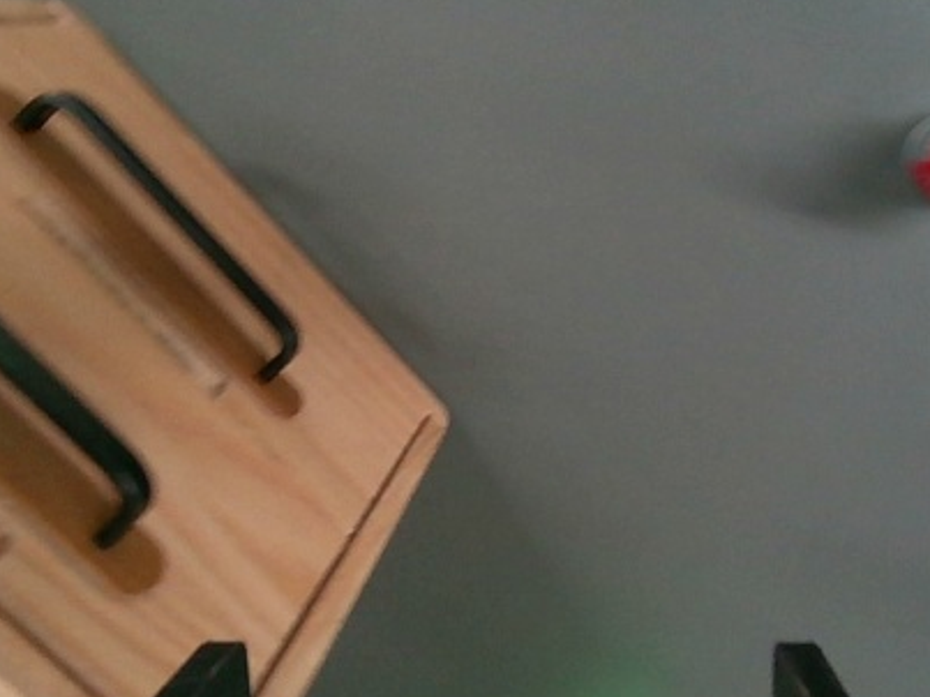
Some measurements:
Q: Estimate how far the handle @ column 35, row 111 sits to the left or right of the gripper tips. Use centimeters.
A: left: 23.4 centimetres
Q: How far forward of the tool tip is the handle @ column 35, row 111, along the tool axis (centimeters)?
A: 27.1 centimetres
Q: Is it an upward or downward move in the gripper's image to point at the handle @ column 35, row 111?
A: up
